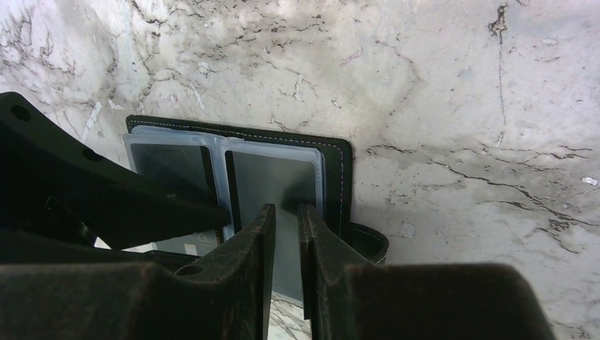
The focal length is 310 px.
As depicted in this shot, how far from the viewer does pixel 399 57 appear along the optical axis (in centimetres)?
11.3

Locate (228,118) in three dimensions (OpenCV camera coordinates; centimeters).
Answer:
(-4.0, -2.9, 16.6)

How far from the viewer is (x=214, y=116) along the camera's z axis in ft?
0.560

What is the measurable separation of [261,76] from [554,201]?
127 mm

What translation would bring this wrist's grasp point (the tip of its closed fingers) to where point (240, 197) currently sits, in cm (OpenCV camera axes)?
(-2.8, -0.4, 2.4)

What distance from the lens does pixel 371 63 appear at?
118 mm

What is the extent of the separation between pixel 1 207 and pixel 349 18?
0.539 feet

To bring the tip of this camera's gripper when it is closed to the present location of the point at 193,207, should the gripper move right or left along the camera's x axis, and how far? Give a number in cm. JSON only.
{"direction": "left", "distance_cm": 5.4}

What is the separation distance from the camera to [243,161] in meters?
0.164

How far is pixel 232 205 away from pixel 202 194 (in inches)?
0.86

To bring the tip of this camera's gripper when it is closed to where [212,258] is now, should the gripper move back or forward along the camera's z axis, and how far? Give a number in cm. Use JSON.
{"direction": "back", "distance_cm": 6.8}

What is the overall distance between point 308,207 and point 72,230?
0.130 meters

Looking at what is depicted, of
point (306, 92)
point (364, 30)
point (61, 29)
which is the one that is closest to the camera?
point (364, 30)

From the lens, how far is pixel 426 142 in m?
0.118

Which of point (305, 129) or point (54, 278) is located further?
point (305, 129)

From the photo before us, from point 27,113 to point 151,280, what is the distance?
0.155 meters

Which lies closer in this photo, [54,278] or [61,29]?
[54,278]

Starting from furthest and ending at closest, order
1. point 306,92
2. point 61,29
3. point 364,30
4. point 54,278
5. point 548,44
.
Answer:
point 61,29 > point 306,92 > point 364,30 > point 548,44 > point 54,278

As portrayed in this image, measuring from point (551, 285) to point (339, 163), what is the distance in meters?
0.093

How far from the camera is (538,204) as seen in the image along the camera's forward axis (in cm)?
10.7

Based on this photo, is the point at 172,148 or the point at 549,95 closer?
the point at 549,95

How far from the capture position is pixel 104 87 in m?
0.215

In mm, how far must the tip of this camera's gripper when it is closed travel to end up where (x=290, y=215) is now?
12

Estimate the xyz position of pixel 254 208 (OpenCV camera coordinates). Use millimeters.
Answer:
(-27, 20, 171)

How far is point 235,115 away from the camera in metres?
0.162

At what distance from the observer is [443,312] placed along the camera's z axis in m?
0.031

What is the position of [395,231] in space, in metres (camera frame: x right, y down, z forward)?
(0.042, 0.027, 0.139)
